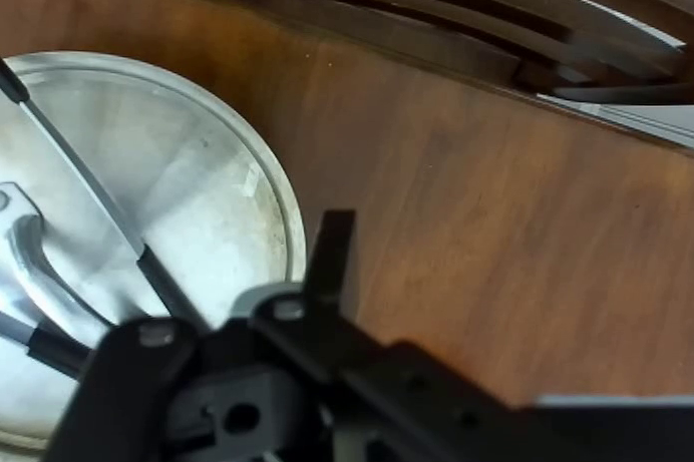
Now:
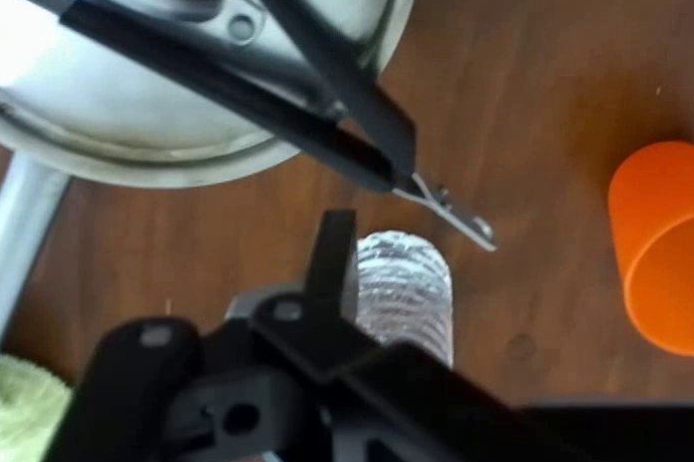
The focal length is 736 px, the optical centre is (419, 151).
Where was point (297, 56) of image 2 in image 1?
hidden
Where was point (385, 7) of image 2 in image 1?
hidden
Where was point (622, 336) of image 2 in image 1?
out of view
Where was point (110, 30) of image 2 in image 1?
[63, 357]
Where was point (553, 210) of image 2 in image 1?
out of view
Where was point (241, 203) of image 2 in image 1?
out of view
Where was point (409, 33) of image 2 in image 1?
hidden
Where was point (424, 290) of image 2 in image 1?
out of view
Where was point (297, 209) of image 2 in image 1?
out of view
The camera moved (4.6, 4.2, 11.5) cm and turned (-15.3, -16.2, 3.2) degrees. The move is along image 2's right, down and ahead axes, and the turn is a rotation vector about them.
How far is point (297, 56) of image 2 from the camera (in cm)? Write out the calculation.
In image 1: hidden, so can't triangulate
Depth by eye ~ 26.8 cm
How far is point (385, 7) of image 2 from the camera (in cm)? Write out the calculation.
In image 1: hidden, so can't triangulate
Depth by eye ~ 26.4 cm
